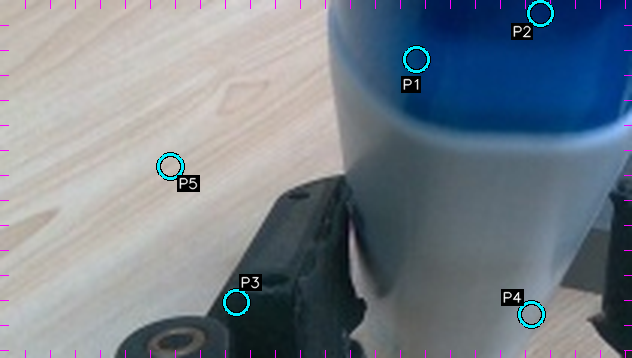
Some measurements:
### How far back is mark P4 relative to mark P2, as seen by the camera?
about 0.048 m

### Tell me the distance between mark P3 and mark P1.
about 0.036 m

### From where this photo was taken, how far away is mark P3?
about 0.077 m

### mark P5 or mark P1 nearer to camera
mark P1

